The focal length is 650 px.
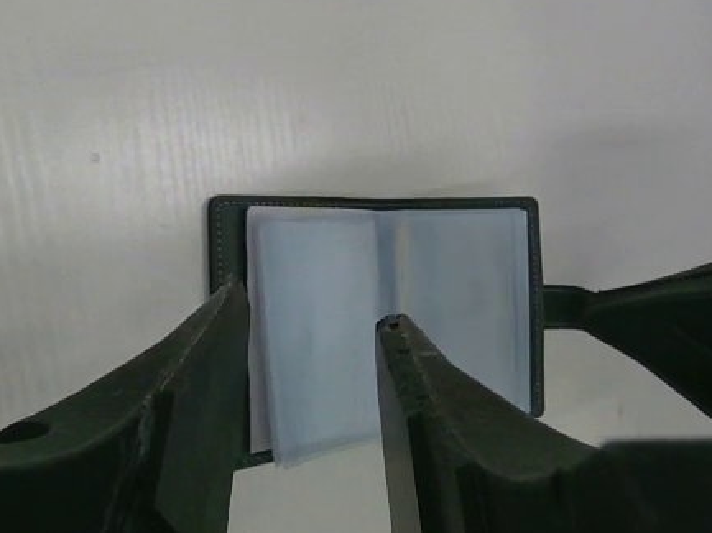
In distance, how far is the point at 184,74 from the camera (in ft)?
0.768

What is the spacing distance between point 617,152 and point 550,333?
124 mm

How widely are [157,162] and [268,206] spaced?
4.6 cm

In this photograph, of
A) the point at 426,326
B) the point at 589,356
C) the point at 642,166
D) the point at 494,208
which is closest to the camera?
the point at 426,326

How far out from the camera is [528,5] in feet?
1.140

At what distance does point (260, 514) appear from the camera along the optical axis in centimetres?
25.3

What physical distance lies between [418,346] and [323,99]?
0.176 metres

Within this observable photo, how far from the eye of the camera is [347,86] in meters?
0.277

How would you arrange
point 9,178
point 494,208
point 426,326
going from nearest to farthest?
point 9,178
point 426,326
point 494,208

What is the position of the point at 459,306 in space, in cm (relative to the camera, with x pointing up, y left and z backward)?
(-1.9, -4.8, -30.5)

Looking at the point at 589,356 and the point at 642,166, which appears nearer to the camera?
the point at 589,356

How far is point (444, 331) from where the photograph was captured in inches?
11.72

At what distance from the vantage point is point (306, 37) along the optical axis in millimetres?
265

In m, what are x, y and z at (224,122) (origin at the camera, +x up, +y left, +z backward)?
(0.055, 0.050, -0.244)

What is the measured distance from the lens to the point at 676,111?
17.18 inches

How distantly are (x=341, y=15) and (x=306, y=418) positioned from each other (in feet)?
0.557

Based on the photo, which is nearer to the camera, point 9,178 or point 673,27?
point 9,178

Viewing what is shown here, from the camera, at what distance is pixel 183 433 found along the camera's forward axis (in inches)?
3.63

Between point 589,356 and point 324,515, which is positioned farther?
point 589,356

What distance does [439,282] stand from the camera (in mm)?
297

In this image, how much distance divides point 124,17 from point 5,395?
0.133 m

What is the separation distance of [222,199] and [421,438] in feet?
0.583

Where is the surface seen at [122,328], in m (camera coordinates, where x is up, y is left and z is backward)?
(-0.021, 0.081, -0.222)
